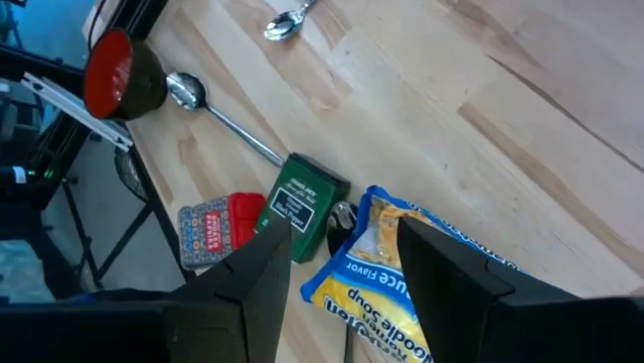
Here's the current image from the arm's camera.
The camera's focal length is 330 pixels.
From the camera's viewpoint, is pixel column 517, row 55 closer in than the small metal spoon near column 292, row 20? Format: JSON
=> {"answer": true}
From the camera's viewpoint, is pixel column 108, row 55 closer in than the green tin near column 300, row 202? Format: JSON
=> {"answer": false}
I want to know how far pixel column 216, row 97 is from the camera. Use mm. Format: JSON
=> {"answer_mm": 392}
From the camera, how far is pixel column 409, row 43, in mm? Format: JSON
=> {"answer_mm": 276}
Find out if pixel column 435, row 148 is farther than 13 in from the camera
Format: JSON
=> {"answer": false}
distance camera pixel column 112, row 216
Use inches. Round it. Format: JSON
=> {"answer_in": 80}
